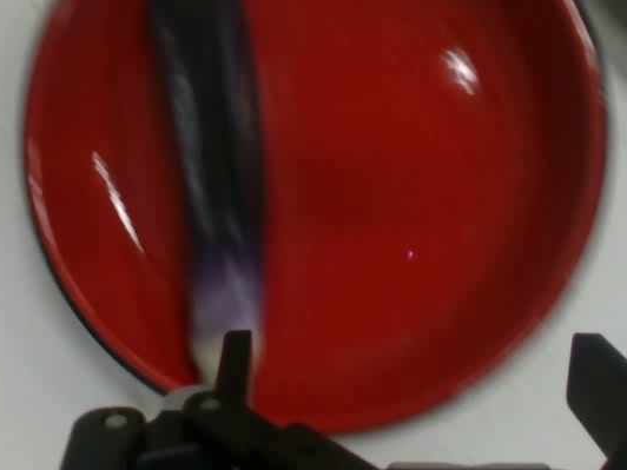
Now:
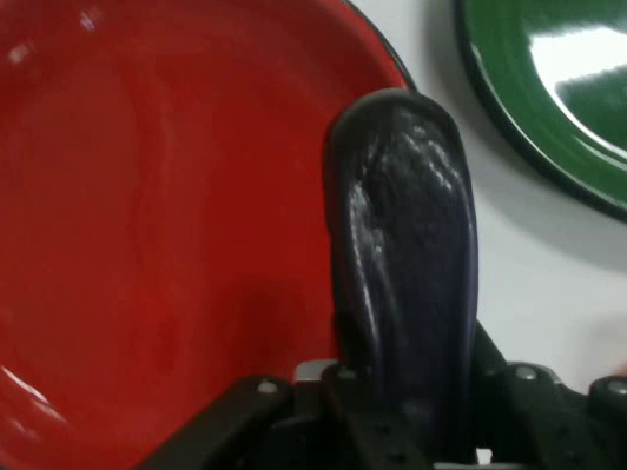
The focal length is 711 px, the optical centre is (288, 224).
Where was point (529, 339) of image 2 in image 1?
out of view
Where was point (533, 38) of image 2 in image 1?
out of view
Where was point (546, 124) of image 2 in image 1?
out of view
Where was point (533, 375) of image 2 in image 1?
on the gripper
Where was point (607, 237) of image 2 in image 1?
out of view
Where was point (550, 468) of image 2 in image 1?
on the gripper
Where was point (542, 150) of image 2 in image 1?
out of view
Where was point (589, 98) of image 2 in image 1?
out of view
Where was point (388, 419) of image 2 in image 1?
on the gripper
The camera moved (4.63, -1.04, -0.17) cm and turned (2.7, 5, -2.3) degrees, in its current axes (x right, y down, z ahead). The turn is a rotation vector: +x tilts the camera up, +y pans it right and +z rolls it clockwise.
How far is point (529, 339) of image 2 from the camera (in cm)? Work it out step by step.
In image 1: out of view, so can't triangulate
Estimated depth: about 30.1 cm
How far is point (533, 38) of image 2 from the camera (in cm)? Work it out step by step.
In image 1: out of view, so can't triangulate
Estimated depth: about 31.1 cm
